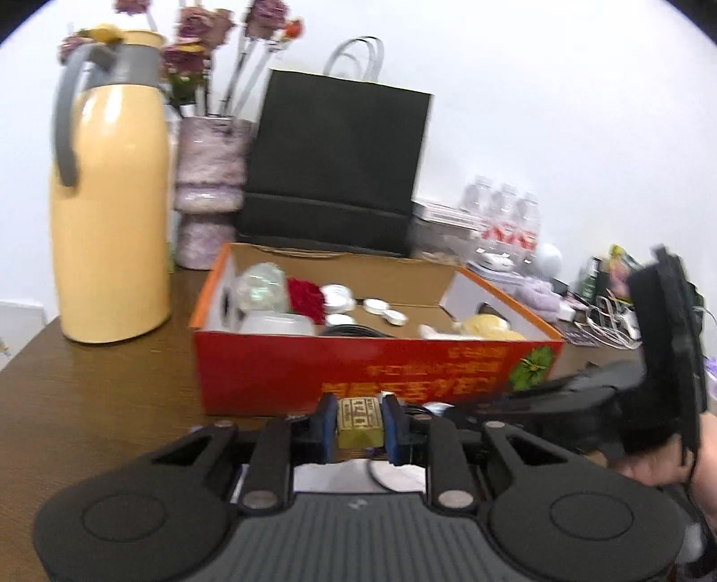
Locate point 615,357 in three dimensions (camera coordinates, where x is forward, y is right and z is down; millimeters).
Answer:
(444, 438, 59)

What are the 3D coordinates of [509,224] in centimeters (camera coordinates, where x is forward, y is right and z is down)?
(58.0, 28.9, -19.2)

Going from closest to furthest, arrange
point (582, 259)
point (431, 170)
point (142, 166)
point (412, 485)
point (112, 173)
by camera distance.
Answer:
point (412, 485)
point (112, 173)
point (142, 166)
point (431, 170)
point (582, 259)

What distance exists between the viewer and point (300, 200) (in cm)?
44.6

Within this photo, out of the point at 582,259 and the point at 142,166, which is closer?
the point at 142,166

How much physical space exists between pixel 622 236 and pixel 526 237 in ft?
1.27

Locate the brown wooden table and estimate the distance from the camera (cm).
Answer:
(98,394), 19.5 cm

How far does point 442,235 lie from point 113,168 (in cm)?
43.7

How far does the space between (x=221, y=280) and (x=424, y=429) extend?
0.24 meters

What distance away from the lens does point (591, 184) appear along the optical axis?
595 millimetres

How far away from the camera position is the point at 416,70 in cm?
45.8

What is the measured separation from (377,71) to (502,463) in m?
0.60

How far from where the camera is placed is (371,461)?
18.4cm

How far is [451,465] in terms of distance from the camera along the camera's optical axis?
7.2 centimetres

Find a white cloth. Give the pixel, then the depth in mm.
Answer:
[326, 477], 169 mm

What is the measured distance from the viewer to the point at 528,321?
1.068 ft

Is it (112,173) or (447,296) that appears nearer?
(112,173)

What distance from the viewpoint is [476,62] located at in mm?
455

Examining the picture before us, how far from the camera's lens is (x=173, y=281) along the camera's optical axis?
0.41 metres
